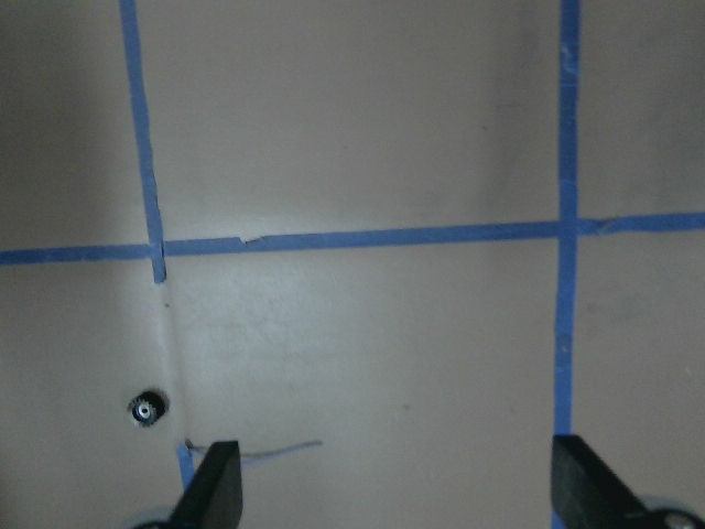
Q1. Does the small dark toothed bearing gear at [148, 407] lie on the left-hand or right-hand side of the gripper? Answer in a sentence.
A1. It's left for the small dark toothed bearing gear at [148, 407].

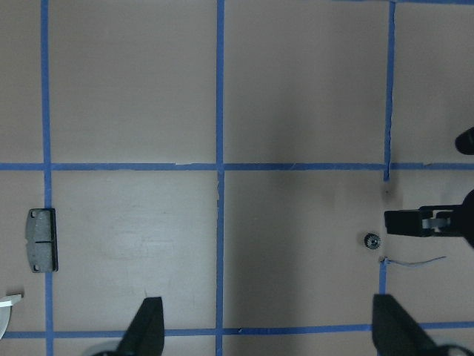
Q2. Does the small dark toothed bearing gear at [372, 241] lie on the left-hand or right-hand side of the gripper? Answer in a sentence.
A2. It's right for the small dark toothed bearing gear at [372, 241].

